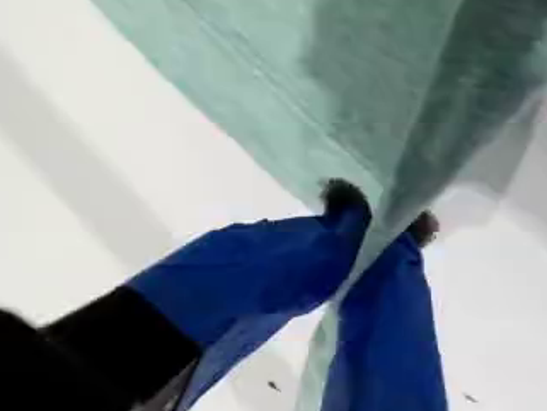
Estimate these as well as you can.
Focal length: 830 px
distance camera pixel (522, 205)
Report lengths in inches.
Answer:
6.5 in, roughly.
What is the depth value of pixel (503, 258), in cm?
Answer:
It's about 17.4 cm away.
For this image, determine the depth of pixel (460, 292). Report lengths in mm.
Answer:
Roughly 185 mm from the viewpoint.
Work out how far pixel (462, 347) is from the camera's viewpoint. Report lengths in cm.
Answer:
19.1 cm from the camera.
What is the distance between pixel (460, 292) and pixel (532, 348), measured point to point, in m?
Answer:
Just about 0.020 m.
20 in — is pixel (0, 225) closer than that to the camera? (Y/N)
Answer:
Y
